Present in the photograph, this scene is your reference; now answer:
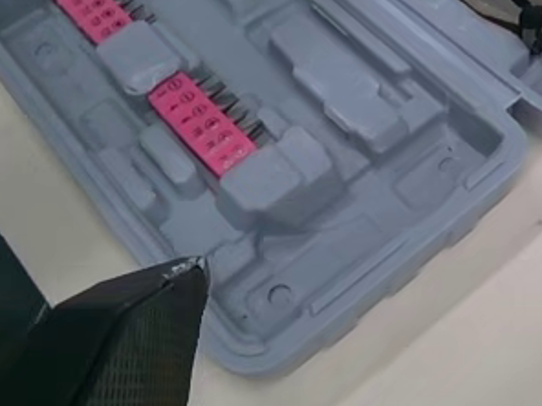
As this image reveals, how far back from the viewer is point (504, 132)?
22.9 centimetres

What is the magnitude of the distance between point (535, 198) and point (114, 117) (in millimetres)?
155

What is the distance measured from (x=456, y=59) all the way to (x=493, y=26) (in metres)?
0.02

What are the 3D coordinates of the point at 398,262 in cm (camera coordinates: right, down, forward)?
(3.9, 1.8, 21.3)

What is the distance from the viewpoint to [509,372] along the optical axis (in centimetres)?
20.6

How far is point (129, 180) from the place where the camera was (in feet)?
0.84

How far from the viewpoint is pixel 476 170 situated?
22.5 cm

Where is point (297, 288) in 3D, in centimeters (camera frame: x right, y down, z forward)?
(0.9, 2.7, 22.7)

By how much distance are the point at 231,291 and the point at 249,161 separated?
0.147 ft

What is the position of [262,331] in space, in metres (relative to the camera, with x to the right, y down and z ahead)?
(-0.002, 0.040, 0.222)

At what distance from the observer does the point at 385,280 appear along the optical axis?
0.697 feet

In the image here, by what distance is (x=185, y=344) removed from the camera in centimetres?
9.6

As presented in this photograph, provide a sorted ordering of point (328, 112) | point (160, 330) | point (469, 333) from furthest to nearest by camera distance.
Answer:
point (328, 112) → point (469, 333) → point (160, 330)

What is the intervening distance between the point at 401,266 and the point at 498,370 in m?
0.04

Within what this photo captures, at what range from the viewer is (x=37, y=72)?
0.977ft

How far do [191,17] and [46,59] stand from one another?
5.9cm

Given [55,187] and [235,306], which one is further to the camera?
[55,187]

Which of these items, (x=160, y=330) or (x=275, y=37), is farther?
(x=275, y=37)

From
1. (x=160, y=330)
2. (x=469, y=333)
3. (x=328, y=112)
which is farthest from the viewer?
(x=328, y=112)

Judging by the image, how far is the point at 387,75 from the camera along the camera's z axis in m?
0.26

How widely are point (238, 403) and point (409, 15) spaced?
0.15m

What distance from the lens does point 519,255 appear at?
0.737 feet

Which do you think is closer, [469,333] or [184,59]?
[469,333]
